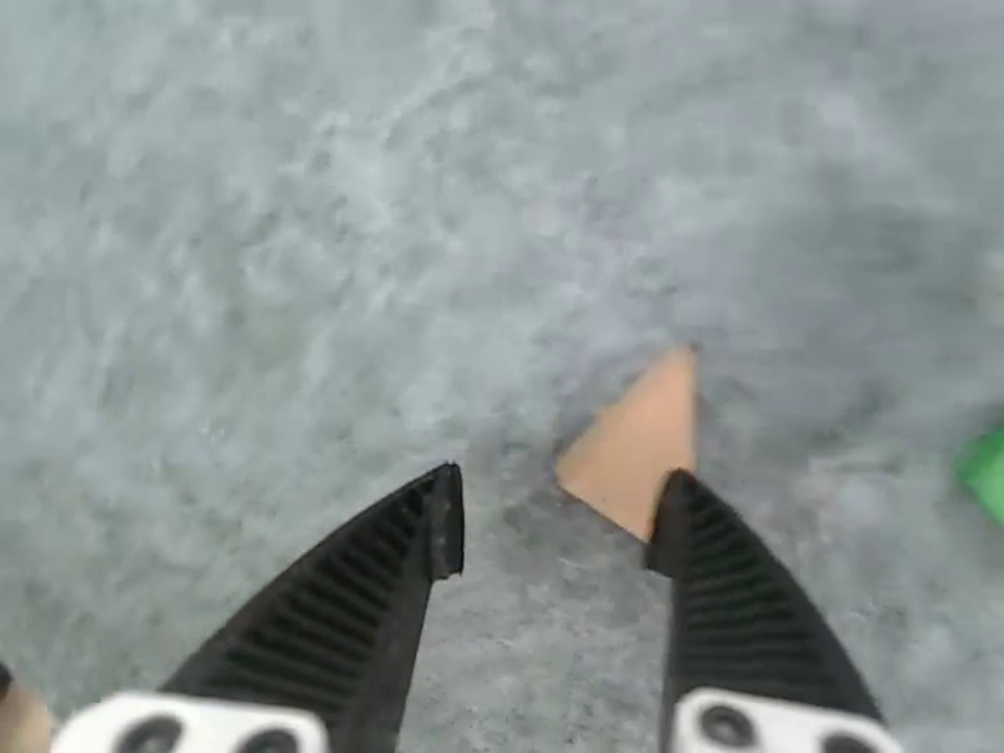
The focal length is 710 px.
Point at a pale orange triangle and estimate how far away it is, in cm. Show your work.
Pixel: (636, 441)
Endpoints: (595, 508), (696, 368)
Span in pixels = √((696 − 595)² + (508 − 368)²) = 173 px
Actual span ≈ 3.5 cm
Depth = focal length × actual span / span in pixels = 710 × 3.5 / 173 = 14.4 cm
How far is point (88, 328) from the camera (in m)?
0.123
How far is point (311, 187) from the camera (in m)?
0.119
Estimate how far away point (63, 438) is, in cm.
12.9
